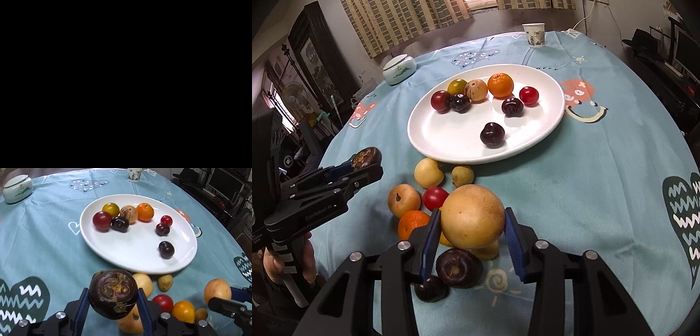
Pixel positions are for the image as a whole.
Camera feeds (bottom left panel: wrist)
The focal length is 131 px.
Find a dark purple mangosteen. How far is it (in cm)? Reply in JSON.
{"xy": [113, 293], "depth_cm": 10.3}
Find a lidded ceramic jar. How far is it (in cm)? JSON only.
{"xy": [17, 189], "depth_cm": 33.0}
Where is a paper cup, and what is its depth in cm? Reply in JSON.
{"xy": [135, 172], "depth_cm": 47.4}
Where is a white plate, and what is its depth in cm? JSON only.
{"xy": [129, 254], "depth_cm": 23.7}
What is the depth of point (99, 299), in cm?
10.0
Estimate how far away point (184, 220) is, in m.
0.287
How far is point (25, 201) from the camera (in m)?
0.361
